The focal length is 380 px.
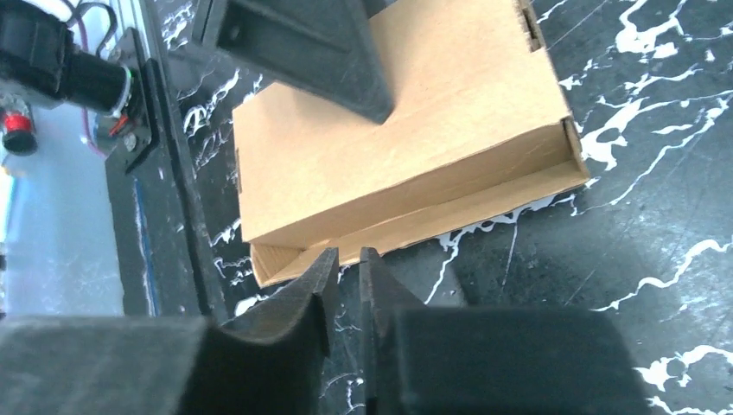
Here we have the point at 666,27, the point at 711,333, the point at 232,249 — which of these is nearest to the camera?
the point at 711,333

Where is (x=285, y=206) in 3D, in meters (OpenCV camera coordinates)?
(-0.044, -0.003, 0.204)

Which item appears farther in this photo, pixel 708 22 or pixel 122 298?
pixel 122 298

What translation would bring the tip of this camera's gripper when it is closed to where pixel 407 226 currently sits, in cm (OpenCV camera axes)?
(3.0, -0.9, 5.9)

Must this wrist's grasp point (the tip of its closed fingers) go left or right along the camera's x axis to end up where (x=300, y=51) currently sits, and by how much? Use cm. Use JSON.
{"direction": "left", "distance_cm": 2.0}

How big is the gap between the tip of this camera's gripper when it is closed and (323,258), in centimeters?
2.4

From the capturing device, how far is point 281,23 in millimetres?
151

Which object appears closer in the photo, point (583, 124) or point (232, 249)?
point (583, 124)

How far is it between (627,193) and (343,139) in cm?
13.2

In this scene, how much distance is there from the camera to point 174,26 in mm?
424

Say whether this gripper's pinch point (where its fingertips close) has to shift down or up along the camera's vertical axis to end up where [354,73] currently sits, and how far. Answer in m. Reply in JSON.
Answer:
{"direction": "up", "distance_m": 0.078}

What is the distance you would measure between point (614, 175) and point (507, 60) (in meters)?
0.072

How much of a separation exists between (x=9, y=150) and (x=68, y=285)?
1.115 feet

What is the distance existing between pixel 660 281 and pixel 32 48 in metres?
0.517

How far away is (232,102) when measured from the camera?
1.109 ft

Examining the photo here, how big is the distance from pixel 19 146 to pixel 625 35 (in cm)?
86.2

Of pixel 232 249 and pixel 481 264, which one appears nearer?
pixel 481 264

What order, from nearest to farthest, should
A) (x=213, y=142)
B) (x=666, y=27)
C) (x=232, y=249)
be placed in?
(x=666, y=27), (x=232, y=249), (x=213, y=142)

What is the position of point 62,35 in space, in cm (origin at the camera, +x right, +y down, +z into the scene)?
(-31.0, -17.9, 37.7)

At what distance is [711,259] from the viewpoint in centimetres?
14.5

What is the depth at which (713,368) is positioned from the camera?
0.140 meters

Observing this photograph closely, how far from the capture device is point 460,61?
0.524 feet

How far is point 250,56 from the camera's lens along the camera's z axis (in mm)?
154

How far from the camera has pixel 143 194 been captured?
1.339 ft

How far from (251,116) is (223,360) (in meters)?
0.214

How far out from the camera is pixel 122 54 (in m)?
0.486

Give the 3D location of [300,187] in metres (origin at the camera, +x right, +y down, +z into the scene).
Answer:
(-0.036, -0.013, 0.201)
